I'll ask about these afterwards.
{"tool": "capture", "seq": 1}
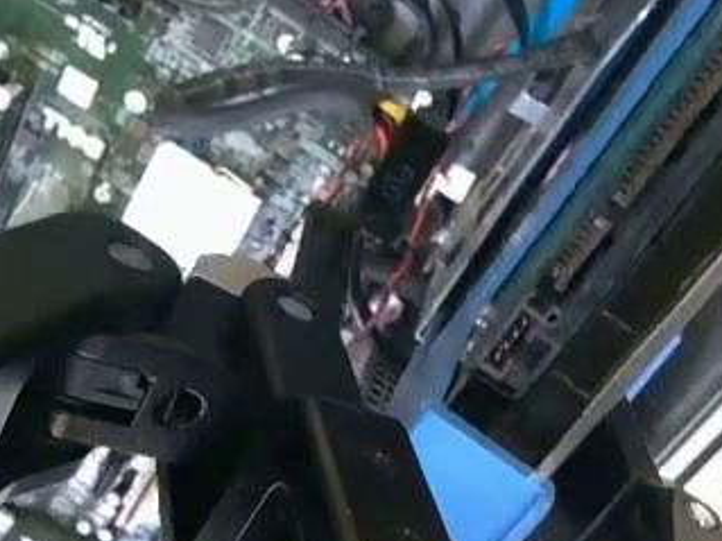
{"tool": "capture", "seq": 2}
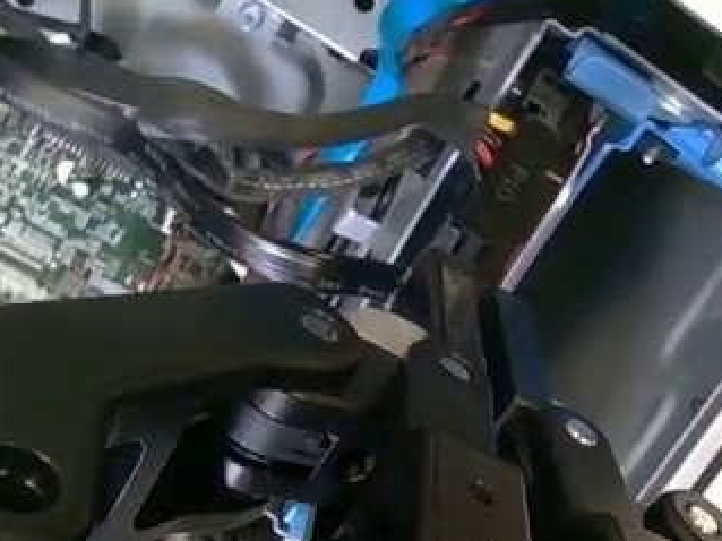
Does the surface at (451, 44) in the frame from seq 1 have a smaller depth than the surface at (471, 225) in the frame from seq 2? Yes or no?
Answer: No.
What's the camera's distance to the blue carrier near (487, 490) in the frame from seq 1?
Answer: Approximately 142 mm.
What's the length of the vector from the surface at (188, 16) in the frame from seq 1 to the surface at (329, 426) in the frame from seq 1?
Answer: Approximately 280 mm.
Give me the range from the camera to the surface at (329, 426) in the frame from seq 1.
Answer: Approximately 95 mm.
